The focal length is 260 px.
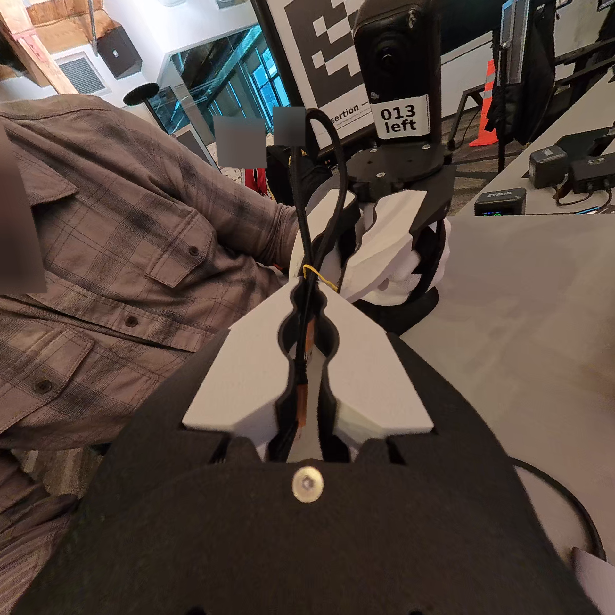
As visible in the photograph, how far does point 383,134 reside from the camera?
0.20 m

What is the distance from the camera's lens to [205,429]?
0.06 m

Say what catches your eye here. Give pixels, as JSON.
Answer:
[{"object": "thin black cable", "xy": [580, 508]}]

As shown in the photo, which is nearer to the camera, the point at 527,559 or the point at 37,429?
the point at 527,559

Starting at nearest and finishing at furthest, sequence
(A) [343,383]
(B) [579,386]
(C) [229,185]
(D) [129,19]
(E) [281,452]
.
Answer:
1. (A) [343,383]
2. (E) [281,452]
3. (B) [579,386]
4. (C) [229,185]
5. (D) [129,19]

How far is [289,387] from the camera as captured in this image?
73 mm

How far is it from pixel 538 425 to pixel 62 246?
0.47 m

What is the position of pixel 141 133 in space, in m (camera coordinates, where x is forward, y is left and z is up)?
(0.330, 0.212, 0.222)

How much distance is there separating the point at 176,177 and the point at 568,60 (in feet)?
8.66

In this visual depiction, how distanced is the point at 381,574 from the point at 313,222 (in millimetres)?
167

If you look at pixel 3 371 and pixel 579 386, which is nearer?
pixel 579 386

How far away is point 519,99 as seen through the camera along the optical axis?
1429 millimetres

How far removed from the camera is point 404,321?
0.33m

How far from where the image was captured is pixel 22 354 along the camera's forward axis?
24.4 cm

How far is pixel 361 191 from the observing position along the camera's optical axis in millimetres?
191

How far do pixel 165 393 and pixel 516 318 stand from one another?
1.136ft

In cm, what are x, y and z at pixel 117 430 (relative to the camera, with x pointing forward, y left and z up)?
(29.2, 21.6, -13.9)

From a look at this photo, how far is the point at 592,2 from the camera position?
9.161 ft
